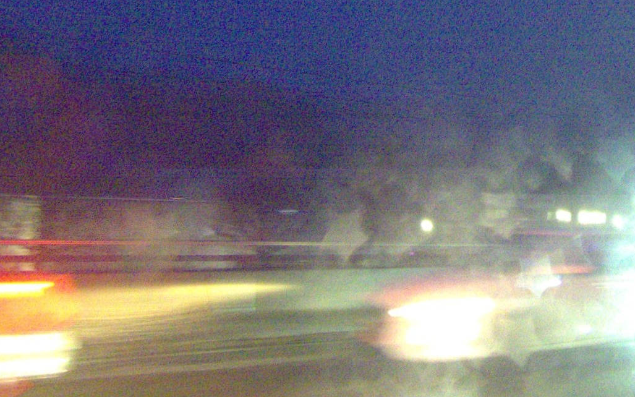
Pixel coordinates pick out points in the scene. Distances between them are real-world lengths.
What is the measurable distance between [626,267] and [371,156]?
3050 cm

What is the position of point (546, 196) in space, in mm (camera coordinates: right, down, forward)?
(27213, -391, 69049)

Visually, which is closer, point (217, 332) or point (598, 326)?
point (598, 326)

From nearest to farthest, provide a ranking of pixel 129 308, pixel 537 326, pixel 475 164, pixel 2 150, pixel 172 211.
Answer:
pixel 537 326, pixel 129 308, pixel 2 150, pixel 172 211, pixel 475 164

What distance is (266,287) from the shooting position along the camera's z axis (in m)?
7.70

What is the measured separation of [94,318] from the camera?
278 inches

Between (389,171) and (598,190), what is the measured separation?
3947 cm

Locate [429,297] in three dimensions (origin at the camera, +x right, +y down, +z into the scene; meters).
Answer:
(1.21, 1.02, 6.41)

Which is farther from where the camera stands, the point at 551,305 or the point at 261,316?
the point at 261,316

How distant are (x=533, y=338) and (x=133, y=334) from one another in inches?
170

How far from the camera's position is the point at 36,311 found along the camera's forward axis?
4.47 m

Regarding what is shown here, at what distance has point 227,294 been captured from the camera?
7527 mm

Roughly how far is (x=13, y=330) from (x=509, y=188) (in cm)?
7283

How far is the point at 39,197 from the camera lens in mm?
34764

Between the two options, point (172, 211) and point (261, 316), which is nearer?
point (261, 316)

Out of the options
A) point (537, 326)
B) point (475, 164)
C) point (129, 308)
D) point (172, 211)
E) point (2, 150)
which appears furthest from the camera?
point (475, 164)

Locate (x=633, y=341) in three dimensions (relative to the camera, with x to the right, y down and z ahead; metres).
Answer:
(3.65, 1.58, 6.49)

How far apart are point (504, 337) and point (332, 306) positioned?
8.96ft

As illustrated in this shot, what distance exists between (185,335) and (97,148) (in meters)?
30.4

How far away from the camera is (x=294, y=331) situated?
25.1 ft

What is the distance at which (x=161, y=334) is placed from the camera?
23.4ft

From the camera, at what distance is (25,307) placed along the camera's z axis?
14.9 ft

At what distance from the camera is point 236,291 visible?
7.57 metres
